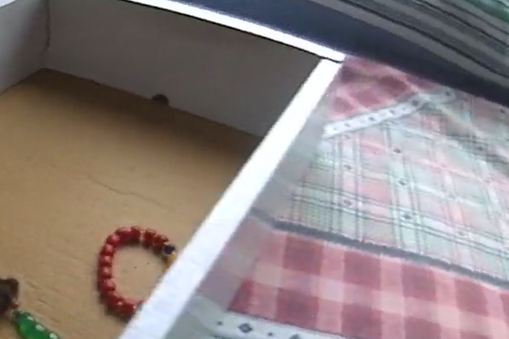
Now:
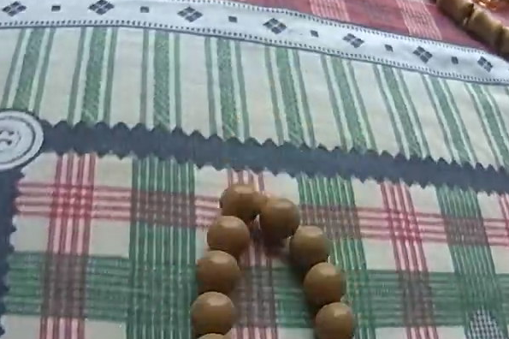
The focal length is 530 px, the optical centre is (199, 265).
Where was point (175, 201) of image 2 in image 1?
out of view
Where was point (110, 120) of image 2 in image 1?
out of view
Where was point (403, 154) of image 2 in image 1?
out of view
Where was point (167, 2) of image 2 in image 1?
out of view
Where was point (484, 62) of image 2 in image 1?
out of view
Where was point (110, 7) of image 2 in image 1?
out of view
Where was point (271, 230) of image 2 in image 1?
out of view
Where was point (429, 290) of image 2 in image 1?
out of view
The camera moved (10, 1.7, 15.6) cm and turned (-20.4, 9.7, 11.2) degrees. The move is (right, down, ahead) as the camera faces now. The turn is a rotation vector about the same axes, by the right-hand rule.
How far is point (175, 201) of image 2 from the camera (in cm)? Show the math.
Match in image 1: out of view, so can't triangulate
Depth ≈ 14.3 cm
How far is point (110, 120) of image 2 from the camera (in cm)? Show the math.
Match in image 1: out of view, so can't triangulate
Depth ≈ 15.1 cm
